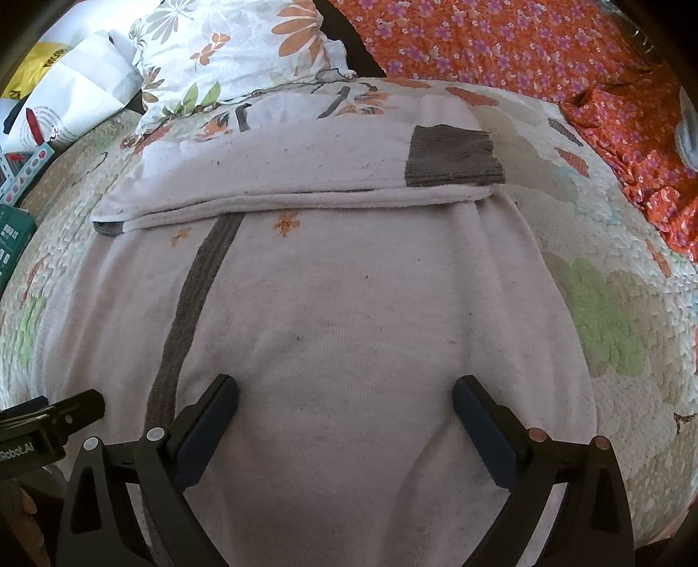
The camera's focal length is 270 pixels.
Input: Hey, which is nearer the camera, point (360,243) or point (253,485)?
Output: point (253,485)
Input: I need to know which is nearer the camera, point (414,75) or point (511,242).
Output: point (511,242)
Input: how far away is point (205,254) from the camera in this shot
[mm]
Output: 147
